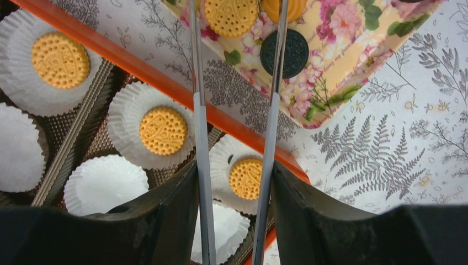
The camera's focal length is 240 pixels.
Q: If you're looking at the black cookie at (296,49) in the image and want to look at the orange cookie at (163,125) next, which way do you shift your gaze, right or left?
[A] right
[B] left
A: [B]
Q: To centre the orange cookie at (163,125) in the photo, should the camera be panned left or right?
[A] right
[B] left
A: [B]
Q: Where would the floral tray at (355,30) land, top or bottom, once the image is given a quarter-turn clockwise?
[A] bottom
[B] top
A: [A]
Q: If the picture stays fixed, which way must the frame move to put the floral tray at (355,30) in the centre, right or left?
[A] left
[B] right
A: [B]
